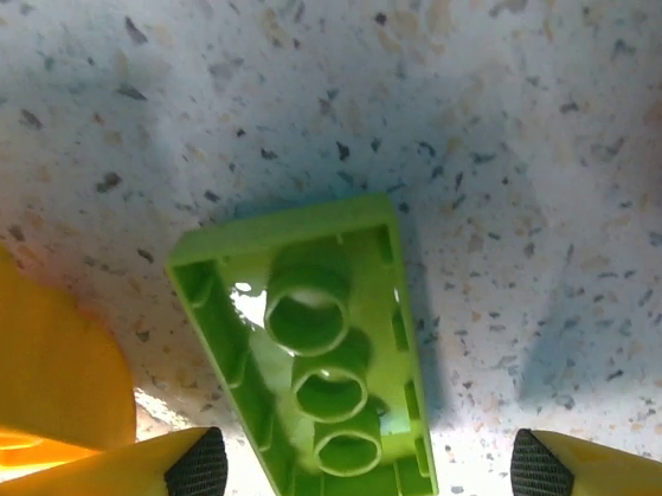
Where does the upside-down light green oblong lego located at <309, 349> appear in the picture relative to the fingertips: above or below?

Above.

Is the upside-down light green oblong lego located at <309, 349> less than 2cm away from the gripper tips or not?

Nope.

